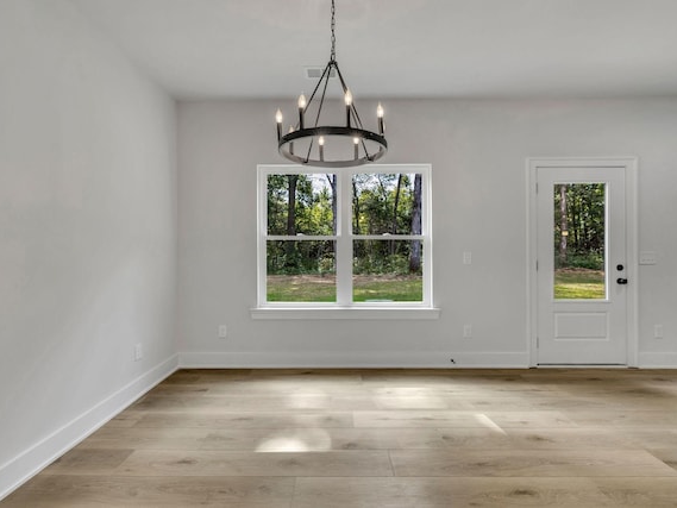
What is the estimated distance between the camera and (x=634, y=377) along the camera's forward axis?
369cm

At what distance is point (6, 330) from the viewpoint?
1966mm

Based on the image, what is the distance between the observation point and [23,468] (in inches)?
81.5

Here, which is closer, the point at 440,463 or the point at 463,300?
the point at 440,463

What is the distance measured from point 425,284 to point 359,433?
192cm

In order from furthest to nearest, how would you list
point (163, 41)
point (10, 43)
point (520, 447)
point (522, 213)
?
1. point (522, 213)
2. point (163, 41)
3. point (520, 447)
4. point (10, 43)

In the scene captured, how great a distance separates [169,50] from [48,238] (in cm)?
168

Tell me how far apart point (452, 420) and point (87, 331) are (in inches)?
98.7

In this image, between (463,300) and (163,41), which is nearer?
(163,41)

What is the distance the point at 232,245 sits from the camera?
4.06 metres

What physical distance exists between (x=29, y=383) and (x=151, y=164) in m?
2.02

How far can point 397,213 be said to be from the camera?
416 cm

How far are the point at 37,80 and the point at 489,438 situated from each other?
3.33 m

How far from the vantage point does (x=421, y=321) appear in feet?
13.2

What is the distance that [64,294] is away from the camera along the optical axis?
2.39m

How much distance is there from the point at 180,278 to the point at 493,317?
3166 millimetres

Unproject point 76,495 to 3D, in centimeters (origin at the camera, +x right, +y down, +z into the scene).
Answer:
(-127, 117, 195)

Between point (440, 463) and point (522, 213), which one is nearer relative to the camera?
point (440, 463)

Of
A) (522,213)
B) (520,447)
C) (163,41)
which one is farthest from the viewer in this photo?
(522,213)

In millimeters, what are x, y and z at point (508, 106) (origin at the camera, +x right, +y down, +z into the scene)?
(1698, -1472, 4005)

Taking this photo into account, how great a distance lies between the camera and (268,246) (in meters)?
4.18

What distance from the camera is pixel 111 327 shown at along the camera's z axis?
288cm

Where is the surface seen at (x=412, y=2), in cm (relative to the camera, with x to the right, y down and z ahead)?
(45, -153, 245)
